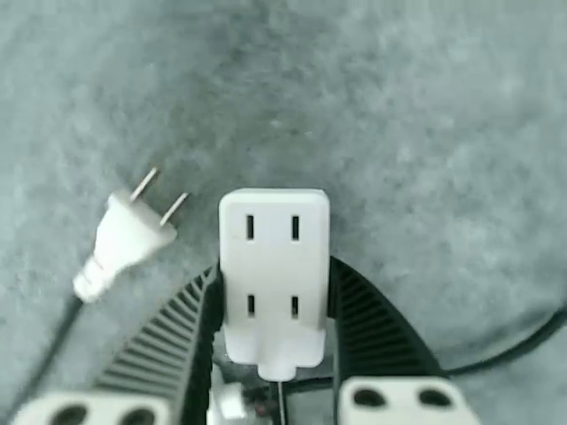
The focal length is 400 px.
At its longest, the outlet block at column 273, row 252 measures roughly 2.3 inches.
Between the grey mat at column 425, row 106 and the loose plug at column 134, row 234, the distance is 4.2 inches.
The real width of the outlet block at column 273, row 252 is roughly 1.2 inches.
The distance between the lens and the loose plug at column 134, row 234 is 5.6 inches.
